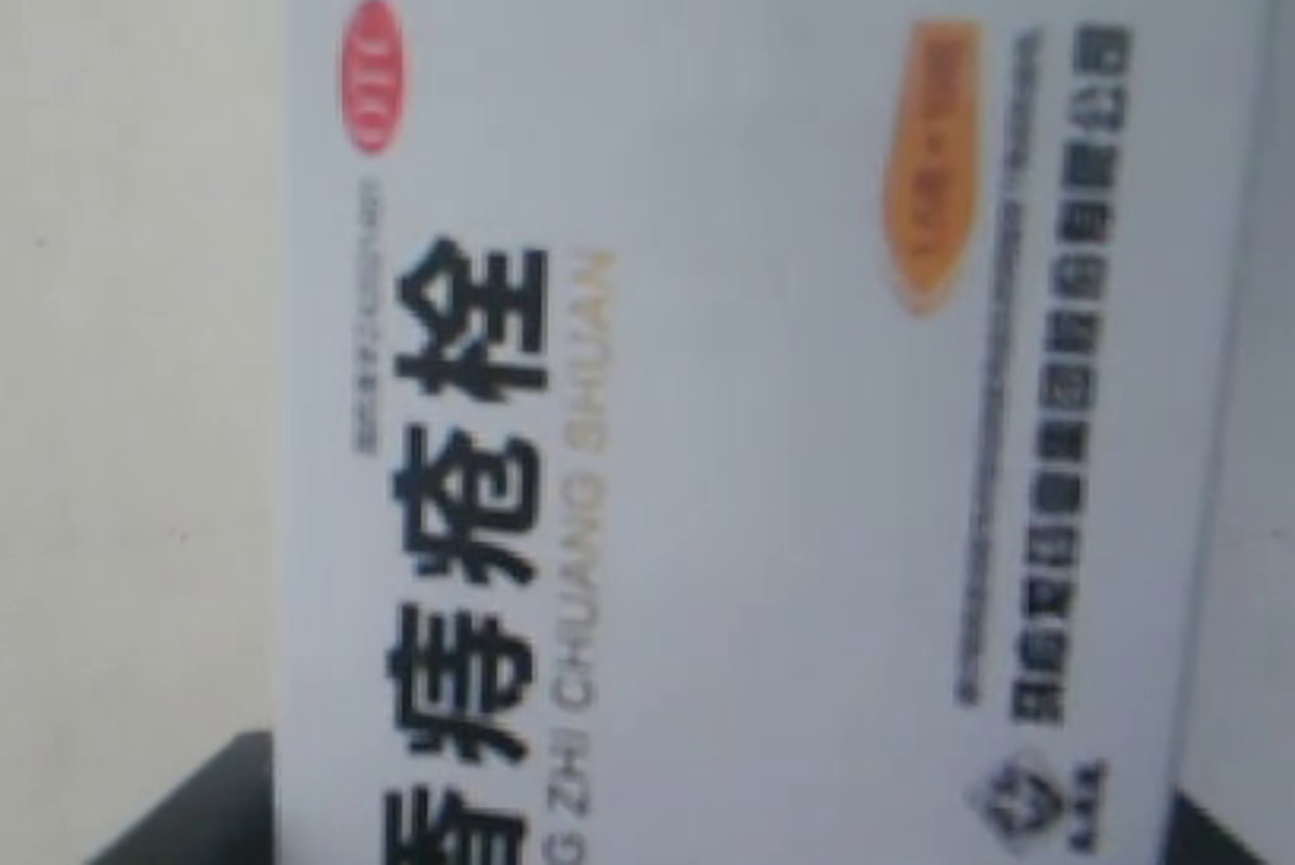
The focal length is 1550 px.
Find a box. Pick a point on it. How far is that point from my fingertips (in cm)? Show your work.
Where the fingertips would meet: pixel (703, 849), depth ≈ 12.0 cm
Box: pixel (767, 210), depth ≈ 9.0 cm
Ahead = object depth - fingertip depth = 9.0 - 12.0 = -3.0 cm
Right of the fingertips ≈ 0.3 cm
Down from the fingertips ≈ -4.5 cm
Straight-line distance = sqrt(ahead^2 + right^2 + down^2) = sqrt((-3.0)^2 + 0.3^2 + (-4.5)^2) = 5.4 cm
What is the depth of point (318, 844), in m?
0.101
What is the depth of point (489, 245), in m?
0.093
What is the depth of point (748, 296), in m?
0.091
